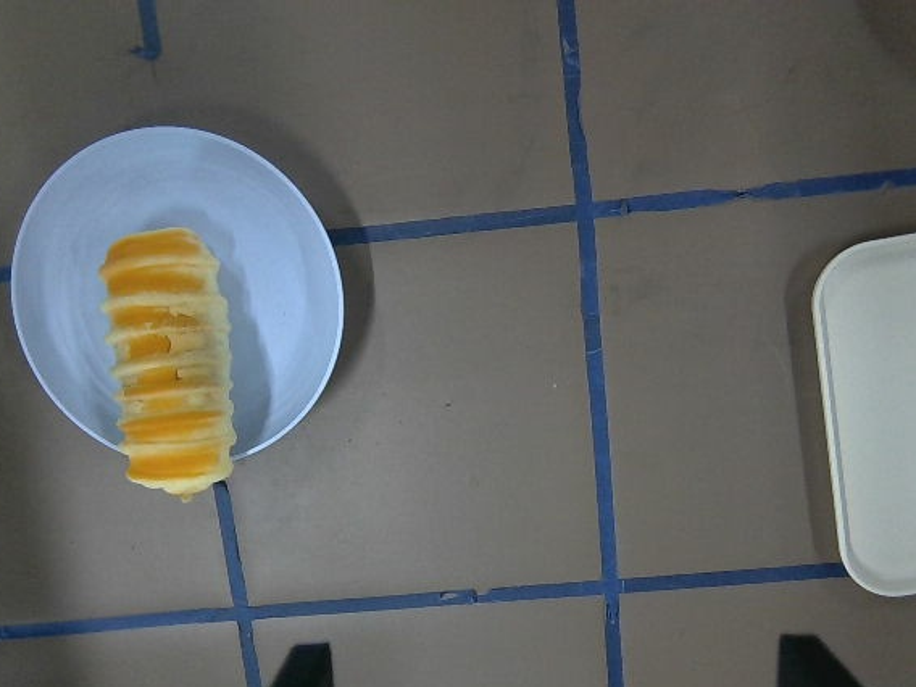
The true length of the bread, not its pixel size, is 15.3 cm.
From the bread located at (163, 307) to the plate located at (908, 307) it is 43.2 cm.
